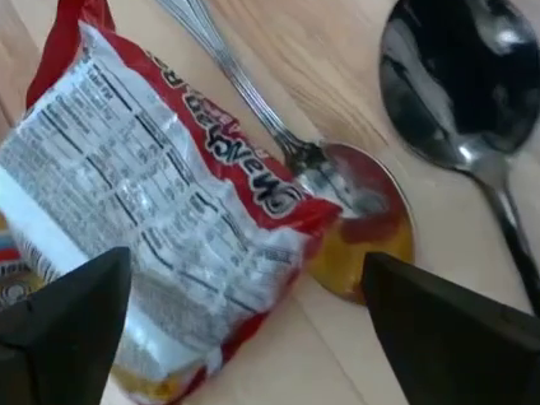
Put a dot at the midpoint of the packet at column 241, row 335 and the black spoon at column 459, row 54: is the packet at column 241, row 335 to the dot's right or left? left
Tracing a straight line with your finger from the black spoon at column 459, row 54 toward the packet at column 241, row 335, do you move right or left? left
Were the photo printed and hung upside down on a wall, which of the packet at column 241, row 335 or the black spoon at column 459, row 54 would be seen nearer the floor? the black spoon
